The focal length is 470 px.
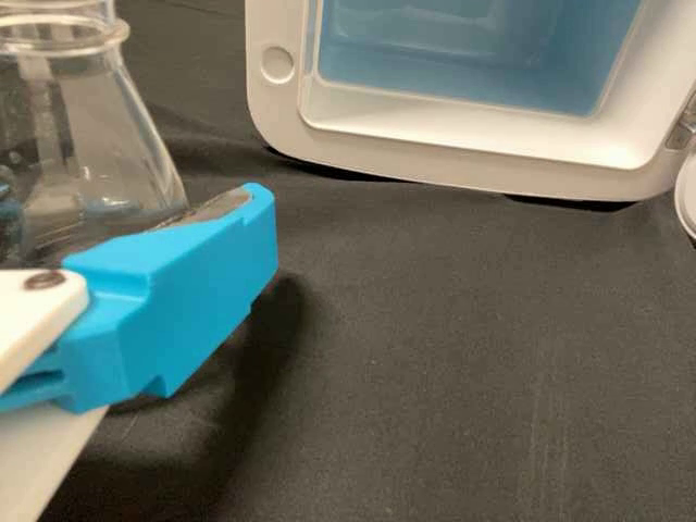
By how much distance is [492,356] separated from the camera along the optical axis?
7.43 inches

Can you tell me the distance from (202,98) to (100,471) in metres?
0.30

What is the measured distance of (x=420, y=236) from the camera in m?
0.25

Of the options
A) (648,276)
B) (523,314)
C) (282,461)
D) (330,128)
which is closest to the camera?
(282,461)

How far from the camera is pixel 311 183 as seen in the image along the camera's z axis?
0.28 meters

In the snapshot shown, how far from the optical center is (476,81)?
0.39m

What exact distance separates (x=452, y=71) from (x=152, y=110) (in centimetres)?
24.5

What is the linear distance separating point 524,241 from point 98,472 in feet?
0.71

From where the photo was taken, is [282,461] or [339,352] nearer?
[282,461]

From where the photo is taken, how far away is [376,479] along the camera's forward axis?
0.14m

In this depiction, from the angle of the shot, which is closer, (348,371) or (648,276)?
(348,371)

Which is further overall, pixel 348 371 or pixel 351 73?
pixel 351 73

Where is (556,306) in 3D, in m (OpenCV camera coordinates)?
(0.097, 0.020, 0.217)

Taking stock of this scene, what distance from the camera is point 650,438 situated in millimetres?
165

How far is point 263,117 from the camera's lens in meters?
0.28

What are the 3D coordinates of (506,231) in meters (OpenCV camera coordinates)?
(0.090, -0.017, 0.263)

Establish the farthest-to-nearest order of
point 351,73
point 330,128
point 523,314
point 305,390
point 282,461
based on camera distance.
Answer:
point 351,73 > point 330,128 > point 523,314 > point 305,390 > point 282,461

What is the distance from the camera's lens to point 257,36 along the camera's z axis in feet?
0.82

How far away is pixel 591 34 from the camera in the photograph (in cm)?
37.0

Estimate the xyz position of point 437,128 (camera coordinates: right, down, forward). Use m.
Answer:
(0.060, -0.084, 0.301)

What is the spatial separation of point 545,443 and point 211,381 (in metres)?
0.12

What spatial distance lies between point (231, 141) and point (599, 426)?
251mm

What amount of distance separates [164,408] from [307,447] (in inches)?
1.91
